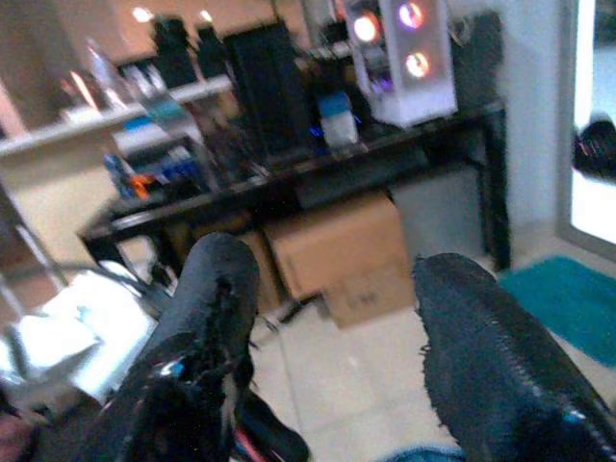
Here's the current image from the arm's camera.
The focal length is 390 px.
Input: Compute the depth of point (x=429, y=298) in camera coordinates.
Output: 9.1 centimetres
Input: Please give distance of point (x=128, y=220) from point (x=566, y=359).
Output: 123.4 centimetres
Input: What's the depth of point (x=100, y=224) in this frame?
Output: 120.3 centimetres
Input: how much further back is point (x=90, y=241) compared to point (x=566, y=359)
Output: 110.7 centimetres
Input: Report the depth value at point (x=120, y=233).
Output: 116.4 centimetres
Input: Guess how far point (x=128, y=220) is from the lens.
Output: 116.3 centimetres
